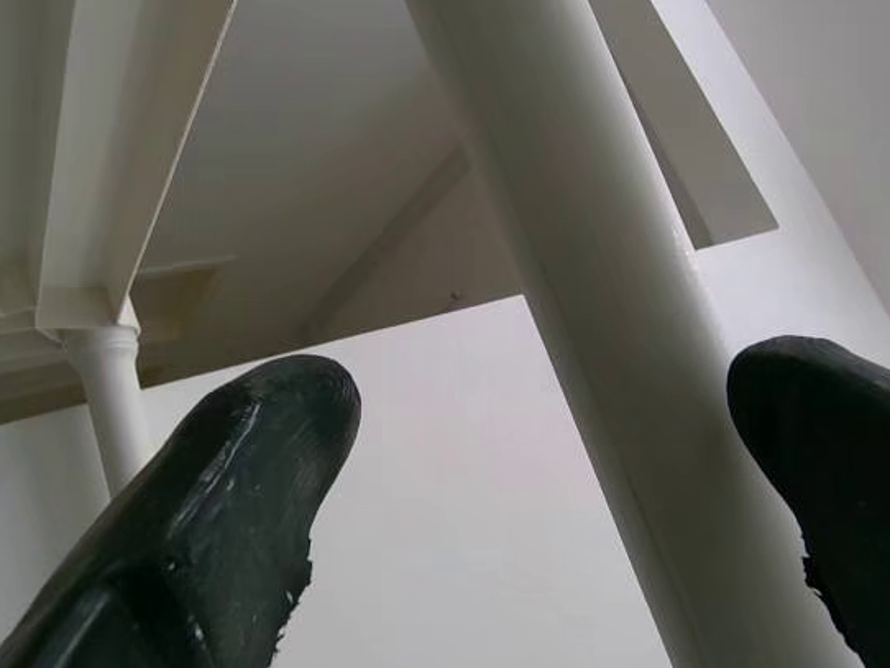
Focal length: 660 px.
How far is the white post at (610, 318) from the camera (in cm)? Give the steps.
Real span ~ 2.4 cm
Edges: (548, 344), (696, 283)
Apparent span = sqrt((696 - 548)**2 + (344 - 283)**2) = 160 px
Distance from the camera = focal length * real span / apparent span = 660 * 2.4 / 160 = 9.9 cm
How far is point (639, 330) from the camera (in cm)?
9.5
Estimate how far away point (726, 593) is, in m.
0.090
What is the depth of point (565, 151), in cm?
9.6
